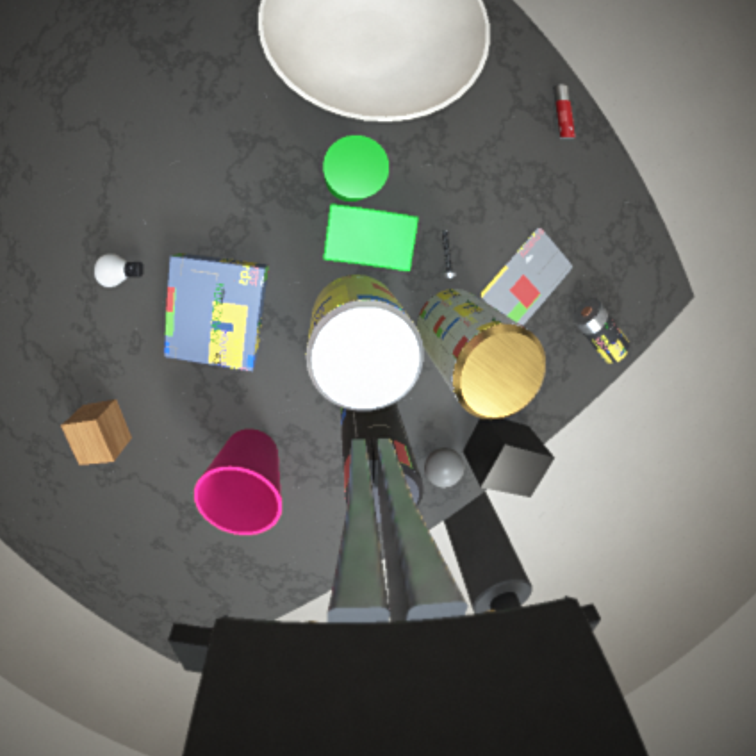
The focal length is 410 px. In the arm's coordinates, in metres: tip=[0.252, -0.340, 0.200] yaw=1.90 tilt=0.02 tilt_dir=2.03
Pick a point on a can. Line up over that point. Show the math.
Can: at (362, 345)
Spot straight below the gripper: (354, 358)
Gap right in the image ≈ 0.004 m
Gap up in the image ≈ 0.009 m
Image right, in the arm's axes = (cos(yaw), sin(yaw)) = (cos(1.90), sin(1.90)) = (-0.323, 0.946)
Image up, in the arm's axes = (-sin(yaw), cos(yaw)) = (-0.946, -0.323)
Move = gap right × image right + gap up × image up = 0.004 × (-0.323, 0.946) + 0.009 × (-0.946, -0.323) = (-0.010, 0.001) m
Target = tip + move = (0.252, -0.340) + (-0.010, 0.001) = (0.242, -0.339) m
Distance to move = √((-0.010)² + 0.001²) = 0.010 m
Lined up to begin with (within 0.02 m)? 0.010 < 0.02, so yes
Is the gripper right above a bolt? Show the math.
Bolt: at (446, 255)
Spot straight below the gripper: (354, 358)
Gap right in the image ≈ 0.083 m
Gap up in the image ≈ 0.054 m
Image right, in the arm's axes = (cos(yaw), sin(yaw)) = (cos(1.90), sin(1.90)) = (-0.323, 0.946)
Image up, in the arm's axes = (-sin(yaw), cos(yaw)) = (-0.946, -0.323)
Move = gap right × image right + gap up × image up = 0.083 × (-0.323, 0.946) + 0.054 × (-0.946, -0.323) = (-0.078, 0.061) m
Target = tip + move = (0.252, -0.340) + (-0.078, 0.061) = (0.174, -0.279) m
Distance to move = √((-0.078)² + 0.061²) = 0.099 m
Lined up (within 0.02 m)? 0.099 ≥ 0.02, so no
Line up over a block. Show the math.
Block: at (369, 238)
Spot straight below the gripper: (354, 358)
Gap right in the image ≈ 0.016 m
Gap up in the image ≈ 0.069 m
Image right, in the arm's axes = (cos(yaw), sin(yaw)) = (cos(1.90), sin(1.90)) = (-0.323, 0.946)
Image up, in the arm's axes = (-sin(yaw), cos(yaw)) = (-0.946, -0.323)
Move = gap right × image right + gap up × image up = 0.016 × (-0.323, 0.946) + 0.069 × (-0.946, -0.323) = (-0.070, -0.007) m
Target = tip + move = (0.252, -0.340) + (-0.070, -0.007) = (0.182, -0.347) m
Distance to move = √((-0.070)² + (-0.007)²) = 0.070 m
Lined up to begin with (within 0.02 m)? 0.070 ≥ 0.02, so no
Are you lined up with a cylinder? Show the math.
Cylinder: at (355, 168)
Spot straight below the gripper: (354, 358)
Gap right in the image ≈ 0.002 m
Gap up in the image ≈ 0.117 m
Image right, in the arm's axes = (cos(yaw), sin(yaw)) = (cos(1.90), sin(1.90)) = (-0.323, 0.946)
Image up, in the arm's axes = (-sin(yaw), cos(yaw)) = (-0.946, -0.323)
Move = gap right × image right + gap up × image up = 0.002 × (-0.323, 0.946) + 0.117 × (-0.946, -0.323) = (-0.111, -0.036) m
Target = tip + move = (0.252, -0.340) + (-0.111, -0.036) = (0.141, -0.376) m
Distance to move = √((-0.111)² + (-0.036)²) = 0.117 m
Lined up (within 0.02 m)? 0.117 ≥ 0.02, so no
